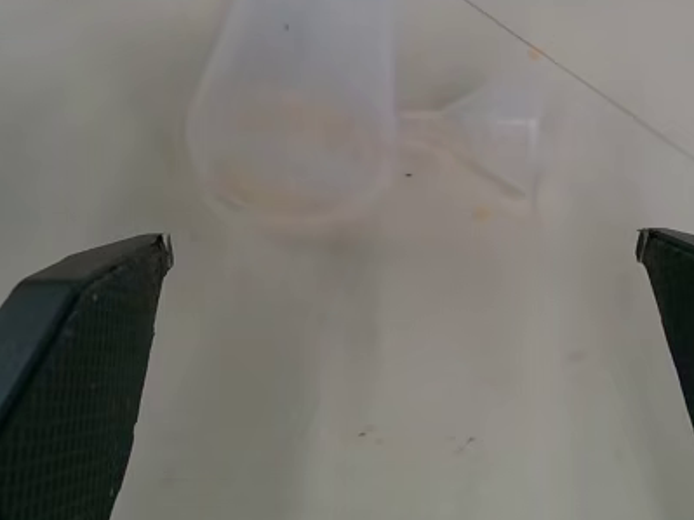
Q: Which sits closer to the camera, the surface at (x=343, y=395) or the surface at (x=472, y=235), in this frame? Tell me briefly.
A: That's the surface at (x=343, y=395).
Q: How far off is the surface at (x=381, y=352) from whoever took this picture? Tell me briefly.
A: Roughly 24.4 centimeters from the viewpoint.
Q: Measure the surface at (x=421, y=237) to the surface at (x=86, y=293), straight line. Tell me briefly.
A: The distance is about 21.7 centimeters.
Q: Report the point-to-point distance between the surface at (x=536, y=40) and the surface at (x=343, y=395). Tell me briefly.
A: That's roughly 29.4 centimeters.
